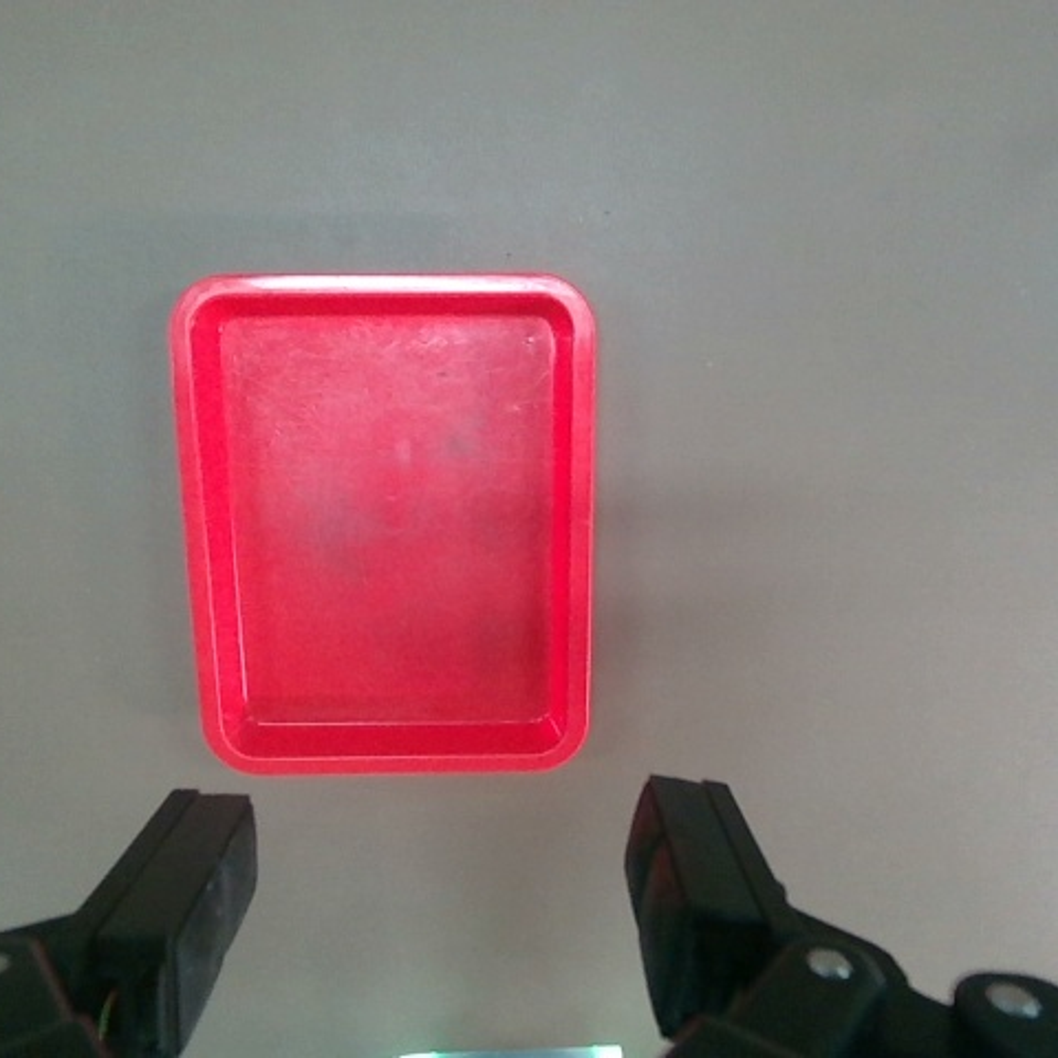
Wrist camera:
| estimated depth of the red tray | 0.568m |
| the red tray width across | 0.262m |
